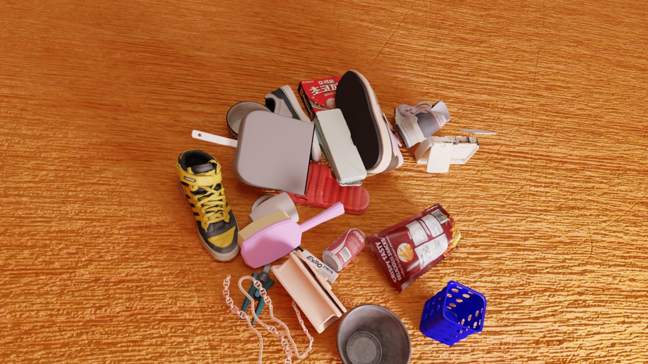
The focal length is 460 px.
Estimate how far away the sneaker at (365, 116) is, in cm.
114.5
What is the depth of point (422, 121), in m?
1.11
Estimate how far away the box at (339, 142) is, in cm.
108.5
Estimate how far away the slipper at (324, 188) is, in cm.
106.5
